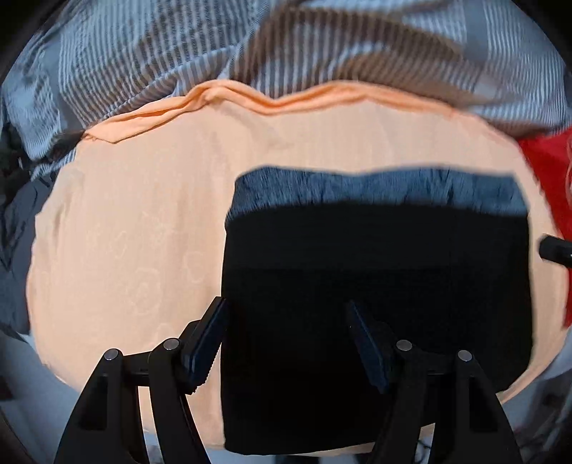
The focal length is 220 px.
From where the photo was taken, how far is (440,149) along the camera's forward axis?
0.756 ft

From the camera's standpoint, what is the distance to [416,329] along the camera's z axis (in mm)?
100

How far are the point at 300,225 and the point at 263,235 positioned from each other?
0.02 metres

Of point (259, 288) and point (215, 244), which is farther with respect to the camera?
point (215, 244)

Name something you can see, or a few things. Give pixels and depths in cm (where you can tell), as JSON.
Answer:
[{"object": "red cloth", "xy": [547, 168]}, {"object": "pants", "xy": [375, 285], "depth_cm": 10.9}, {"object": "orange sheet", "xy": [143, 232], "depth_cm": 20.9}, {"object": "blue-grey ribbed waistband", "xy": [379, 190], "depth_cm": 12.0}]

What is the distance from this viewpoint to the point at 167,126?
0.26 m

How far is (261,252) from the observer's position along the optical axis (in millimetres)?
121

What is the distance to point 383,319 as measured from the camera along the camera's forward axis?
104 millimetres

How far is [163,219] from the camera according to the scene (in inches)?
8.51

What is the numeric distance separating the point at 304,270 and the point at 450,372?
87 millimetres

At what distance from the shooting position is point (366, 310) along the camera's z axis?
9.4cm

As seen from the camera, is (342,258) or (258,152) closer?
(342,258)

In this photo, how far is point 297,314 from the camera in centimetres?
11.0

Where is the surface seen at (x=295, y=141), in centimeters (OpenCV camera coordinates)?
(1.2, -12.1, 25.0)

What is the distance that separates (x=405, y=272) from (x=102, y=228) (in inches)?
12.57

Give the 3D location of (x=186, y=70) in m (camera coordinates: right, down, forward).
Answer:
(-0.142, -0.244, 0.221)

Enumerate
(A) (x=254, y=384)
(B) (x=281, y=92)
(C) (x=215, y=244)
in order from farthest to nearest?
(B) (x=281, y=92), (C) (x=215, y=244), (A) (x=254, y=384)

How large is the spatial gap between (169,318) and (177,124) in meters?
0.26
